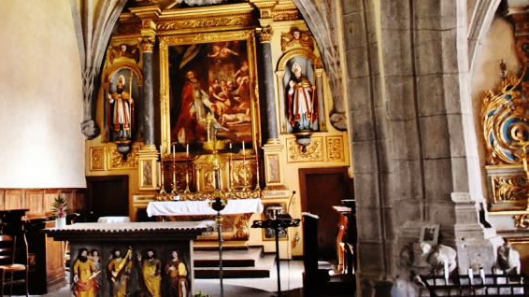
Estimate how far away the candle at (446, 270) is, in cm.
419.1
